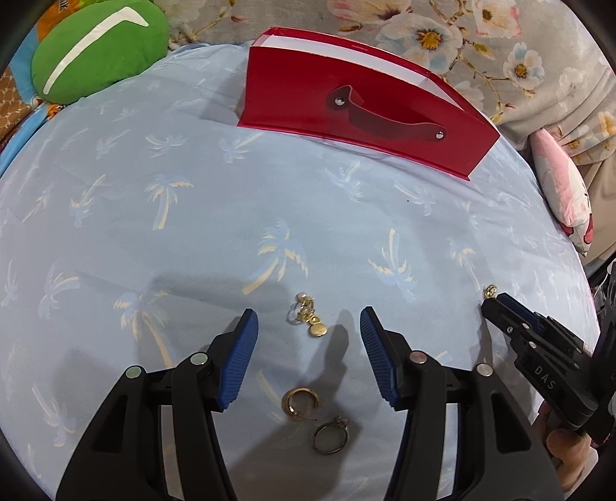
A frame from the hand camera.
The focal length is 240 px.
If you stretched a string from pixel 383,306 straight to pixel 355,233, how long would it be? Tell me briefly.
The direct distance between pixel 383,306 and pixel 355,233 works out to 5.8cm.
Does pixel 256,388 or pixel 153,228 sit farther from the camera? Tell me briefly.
For pixel 256,388 versus pixel 153,228, the deeper object is pixel 153,228.
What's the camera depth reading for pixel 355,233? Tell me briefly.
In this image, the depth of pixel 355,233 is roughly 17.5cm.
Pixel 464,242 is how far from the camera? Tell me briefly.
The estimated depth of pixel 464,242 from the camera is 20.4cm.
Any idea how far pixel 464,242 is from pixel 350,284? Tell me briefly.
The real-world distance between pixel 464,242 and pixel 350,284 is approximately 14.5cm.
